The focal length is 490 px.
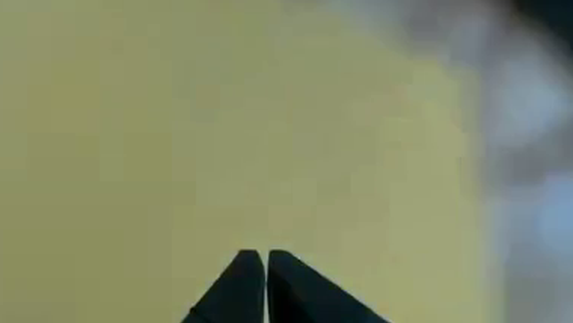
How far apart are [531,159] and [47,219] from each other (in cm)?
26.5

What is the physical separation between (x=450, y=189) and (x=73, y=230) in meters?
0.179

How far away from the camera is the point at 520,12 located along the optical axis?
0.363m

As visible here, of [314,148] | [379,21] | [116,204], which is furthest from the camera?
[379,21]

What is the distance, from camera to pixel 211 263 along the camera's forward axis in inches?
6.40

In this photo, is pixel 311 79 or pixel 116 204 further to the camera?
pixel 311 79

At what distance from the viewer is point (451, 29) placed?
0.303 metres

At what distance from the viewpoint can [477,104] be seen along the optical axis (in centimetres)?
28.9

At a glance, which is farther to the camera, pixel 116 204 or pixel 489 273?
pixel 489 273

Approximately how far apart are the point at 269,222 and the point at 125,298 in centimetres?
6.1

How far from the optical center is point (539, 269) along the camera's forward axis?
0.864 ft

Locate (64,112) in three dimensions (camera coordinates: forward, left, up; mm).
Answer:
(153, 73, 16)

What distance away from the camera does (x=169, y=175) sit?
0.545 feet

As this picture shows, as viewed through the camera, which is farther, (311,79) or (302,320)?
(311,79)

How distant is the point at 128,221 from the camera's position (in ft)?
0.498

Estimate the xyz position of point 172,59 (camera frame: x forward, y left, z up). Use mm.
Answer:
(185, 44, 39)

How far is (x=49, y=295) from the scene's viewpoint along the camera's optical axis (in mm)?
130

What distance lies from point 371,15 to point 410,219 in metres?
0.109

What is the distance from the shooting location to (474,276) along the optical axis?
0.234m

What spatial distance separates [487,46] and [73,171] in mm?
265

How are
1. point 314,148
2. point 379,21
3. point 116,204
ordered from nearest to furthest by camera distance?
point 116,204, point 314,148, point 379,21

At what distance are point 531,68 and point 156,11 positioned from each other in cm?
25.7

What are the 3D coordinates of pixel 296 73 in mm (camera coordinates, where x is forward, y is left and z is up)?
(219, -3, 38)
